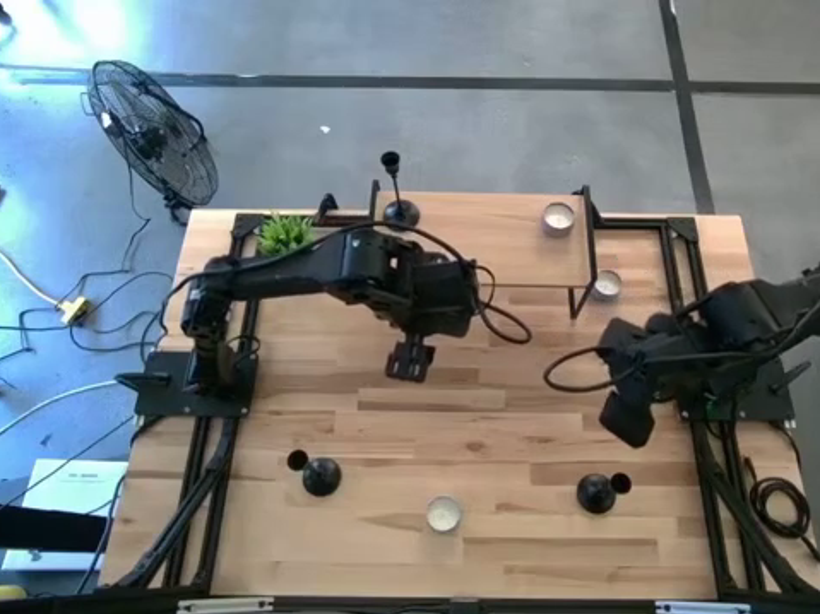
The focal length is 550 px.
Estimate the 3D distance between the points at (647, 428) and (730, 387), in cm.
30.9
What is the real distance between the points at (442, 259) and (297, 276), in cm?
22.1
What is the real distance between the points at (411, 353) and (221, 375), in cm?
37.6
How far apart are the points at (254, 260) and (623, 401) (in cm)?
46.5
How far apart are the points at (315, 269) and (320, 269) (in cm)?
0.7
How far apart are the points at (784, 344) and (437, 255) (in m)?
0.51
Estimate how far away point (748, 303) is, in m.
0.53
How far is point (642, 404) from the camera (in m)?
0.67
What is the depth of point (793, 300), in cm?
56.4
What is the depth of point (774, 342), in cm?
52.8
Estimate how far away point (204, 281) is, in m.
0.63
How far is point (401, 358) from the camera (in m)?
0.72
